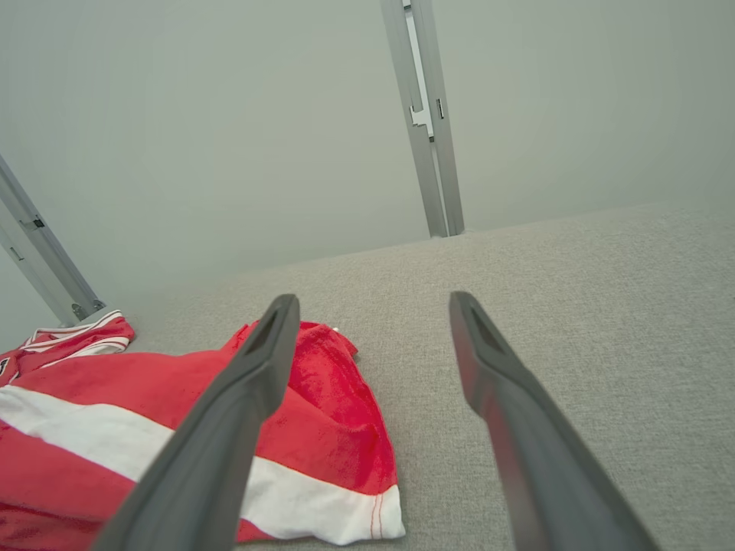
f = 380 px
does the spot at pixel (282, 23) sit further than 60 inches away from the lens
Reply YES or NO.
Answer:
NO
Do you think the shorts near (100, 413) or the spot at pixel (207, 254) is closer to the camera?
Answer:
The shorts near (100, 413)
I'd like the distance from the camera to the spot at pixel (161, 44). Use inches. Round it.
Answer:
28 inches
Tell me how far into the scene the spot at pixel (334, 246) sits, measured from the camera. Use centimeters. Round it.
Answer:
87 centimeters
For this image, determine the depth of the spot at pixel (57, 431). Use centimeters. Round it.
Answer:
23 centimeters
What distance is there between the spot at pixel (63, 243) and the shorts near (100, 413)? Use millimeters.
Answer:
1017 millimeters
